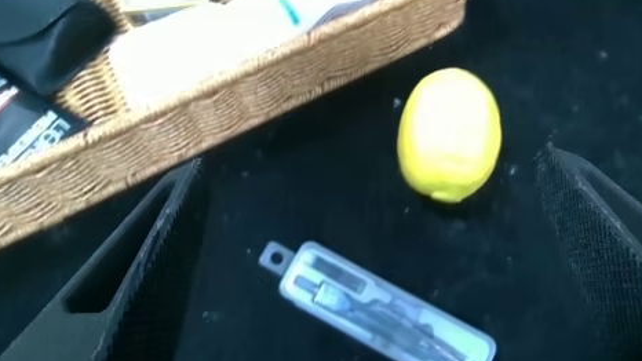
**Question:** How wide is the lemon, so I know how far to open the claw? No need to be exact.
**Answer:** 6 centimetres.

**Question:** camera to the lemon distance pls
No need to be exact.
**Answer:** 25 centimetres.

